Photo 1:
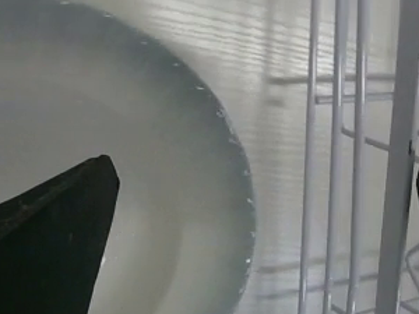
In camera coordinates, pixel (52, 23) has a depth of 8 in.
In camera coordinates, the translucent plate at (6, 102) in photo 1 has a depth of 8 in.
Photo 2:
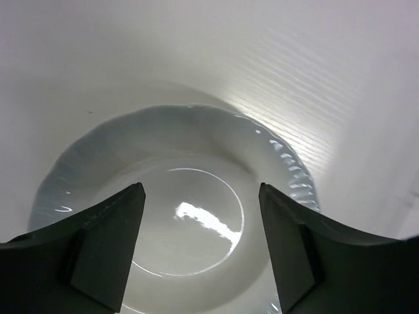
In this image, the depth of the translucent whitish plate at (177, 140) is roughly 7 in.
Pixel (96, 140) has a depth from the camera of 7 in.
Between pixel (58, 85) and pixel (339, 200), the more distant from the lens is pixel (339, 200).
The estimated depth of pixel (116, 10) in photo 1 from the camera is 9 in.
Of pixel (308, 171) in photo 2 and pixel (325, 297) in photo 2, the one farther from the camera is pixel (308, 171) in photo 2.
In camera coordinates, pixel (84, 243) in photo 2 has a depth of 3 in.
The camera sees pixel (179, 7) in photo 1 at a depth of 9 in.
